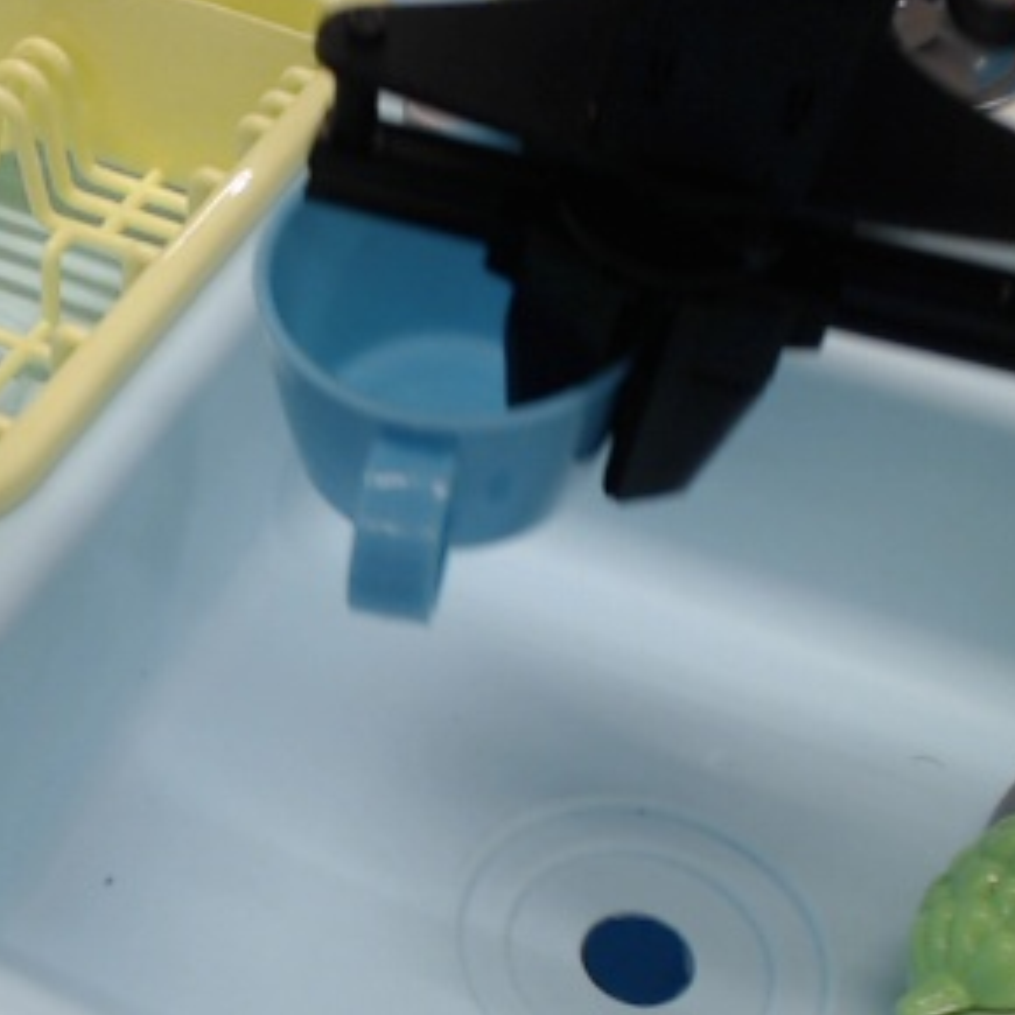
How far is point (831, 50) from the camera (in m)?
0.24
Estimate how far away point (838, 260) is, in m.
0.28
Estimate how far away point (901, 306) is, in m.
0.28
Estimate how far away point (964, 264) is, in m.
0.28
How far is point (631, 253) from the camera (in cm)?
28.6
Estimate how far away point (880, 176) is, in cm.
26.4
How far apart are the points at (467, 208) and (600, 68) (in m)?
0.03
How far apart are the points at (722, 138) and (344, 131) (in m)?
0.05
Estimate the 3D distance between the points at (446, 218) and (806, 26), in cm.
6.2
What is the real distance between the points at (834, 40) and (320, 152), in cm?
7.2
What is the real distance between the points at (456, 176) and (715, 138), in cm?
3.9
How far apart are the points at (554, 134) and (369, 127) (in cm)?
3.0
